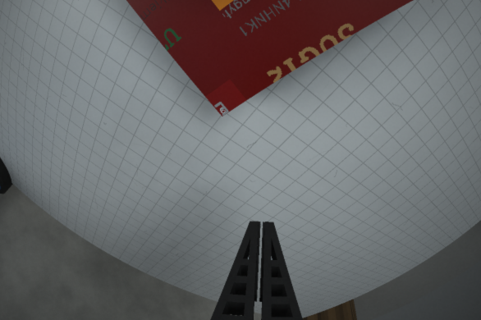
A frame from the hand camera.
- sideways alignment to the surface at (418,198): Right: 14.8 centimeters.
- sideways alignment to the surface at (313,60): Right: 2.9 centimeters.
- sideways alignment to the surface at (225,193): Left: 3.3 centimeters.
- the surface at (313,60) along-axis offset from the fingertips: 7.3 centimeters.
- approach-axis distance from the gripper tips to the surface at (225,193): 7.7 centimeters.
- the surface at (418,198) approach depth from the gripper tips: 7.7 centimeters.
